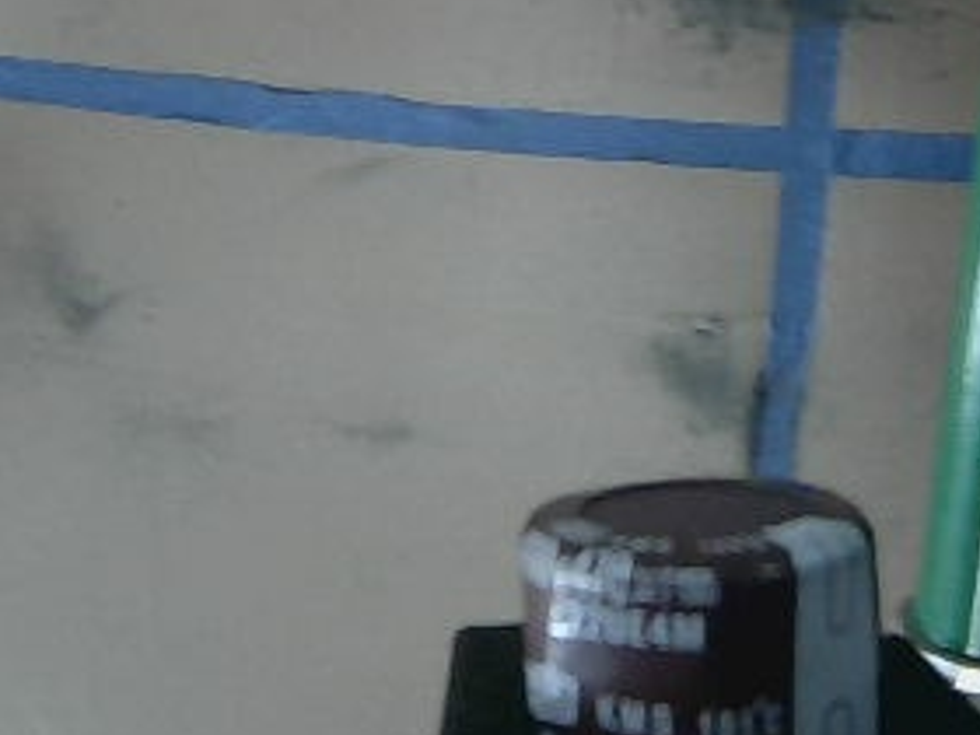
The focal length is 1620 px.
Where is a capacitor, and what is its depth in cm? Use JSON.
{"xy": [701, 610], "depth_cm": 13.3}
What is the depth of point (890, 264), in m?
0.344
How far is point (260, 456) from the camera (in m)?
0.382
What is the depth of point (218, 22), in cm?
35.5
